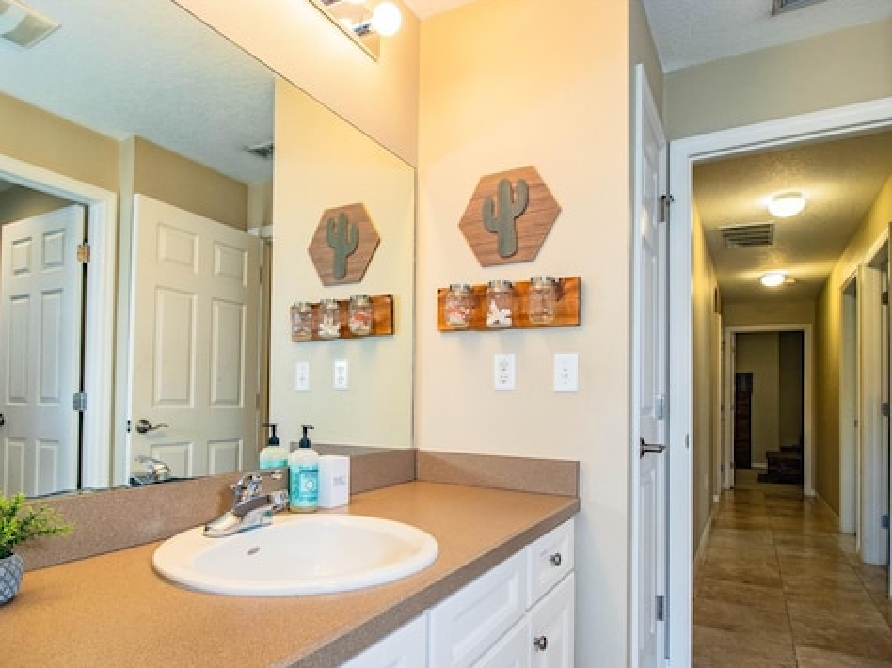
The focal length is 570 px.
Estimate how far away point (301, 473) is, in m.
1.41
